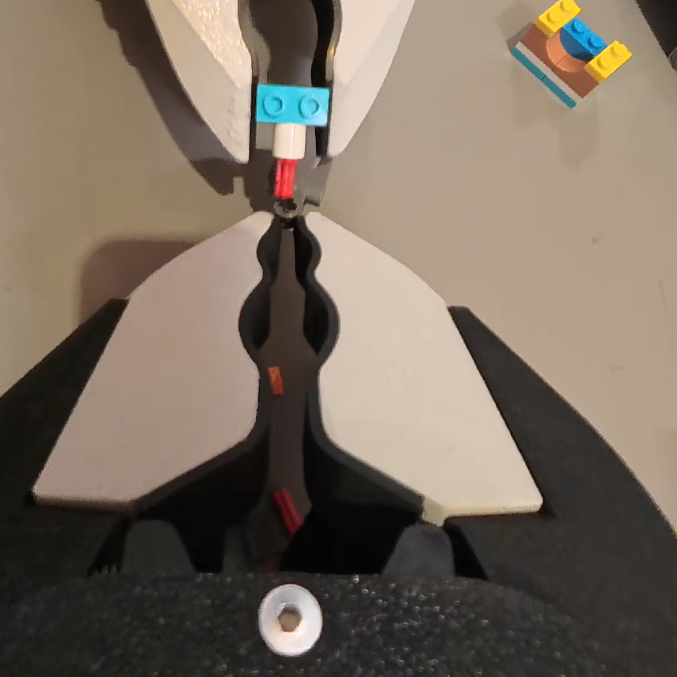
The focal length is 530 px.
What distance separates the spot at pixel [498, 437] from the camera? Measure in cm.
7.9 centimeters

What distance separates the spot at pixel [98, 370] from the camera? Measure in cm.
8.0 centimeters

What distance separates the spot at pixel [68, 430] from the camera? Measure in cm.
7.2 centimeters

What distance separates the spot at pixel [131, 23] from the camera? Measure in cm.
16.8 centimeters

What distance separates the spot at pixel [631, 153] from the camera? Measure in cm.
20.0 centimeters

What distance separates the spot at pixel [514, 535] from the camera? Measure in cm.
6.9 centimeters

